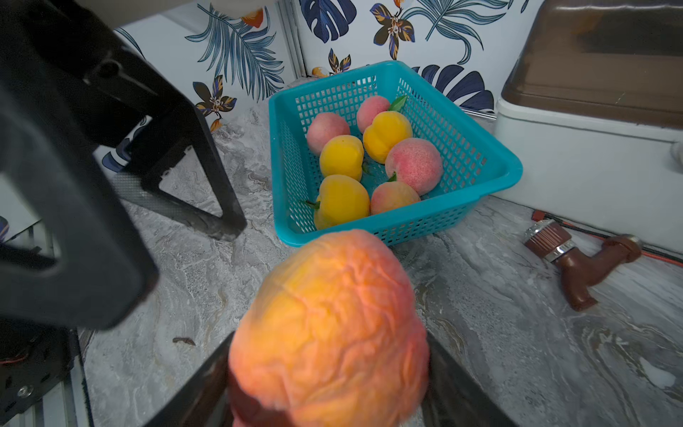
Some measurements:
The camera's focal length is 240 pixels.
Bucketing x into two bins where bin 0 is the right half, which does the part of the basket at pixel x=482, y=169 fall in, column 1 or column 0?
column 0
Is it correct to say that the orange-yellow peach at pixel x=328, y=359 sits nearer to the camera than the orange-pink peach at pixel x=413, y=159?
yes
